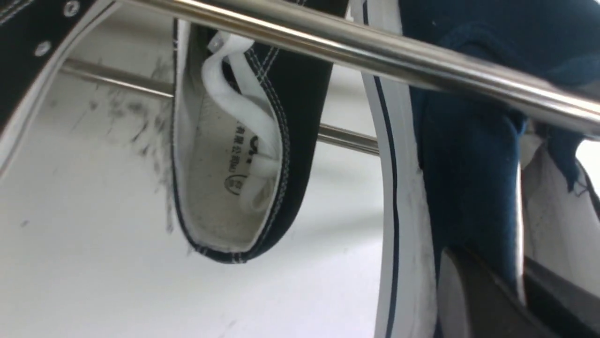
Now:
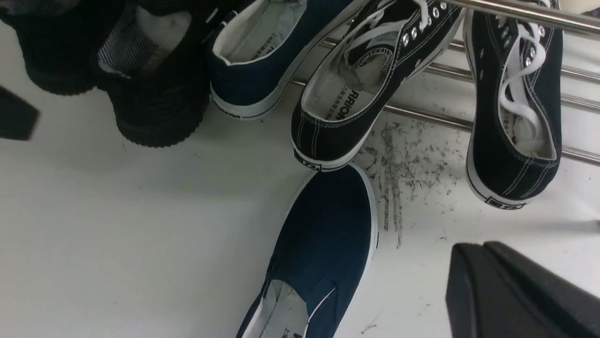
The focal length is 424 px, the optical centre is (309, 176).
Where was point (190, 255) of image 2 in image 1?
out of view
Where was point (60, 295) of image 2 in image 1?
out of view
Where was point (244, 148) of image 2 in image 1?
out of view
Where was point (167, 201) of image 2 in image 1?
out of view
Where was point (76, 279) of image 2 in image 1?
out of view
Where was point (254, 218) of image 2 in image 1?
out of view
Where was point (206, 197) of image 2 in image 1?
out of view
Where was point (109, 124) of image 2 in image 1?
out of view
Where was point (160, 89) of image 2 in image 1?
out of view
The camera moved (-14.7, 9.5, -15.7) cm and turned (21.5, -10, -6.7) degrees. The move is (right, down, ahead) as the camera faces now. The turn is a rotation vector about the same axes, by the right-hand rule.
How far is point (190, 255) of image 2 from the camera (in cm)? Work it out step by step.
Same point in image 1: out of view, so can't triangulate
Depth by eye ≈ 46.0 cm
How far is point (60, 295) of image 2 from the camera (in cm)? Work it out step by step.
Same point in image 1: out of view, so can't triangulate
Depth by eye ≈ 45.0 cm
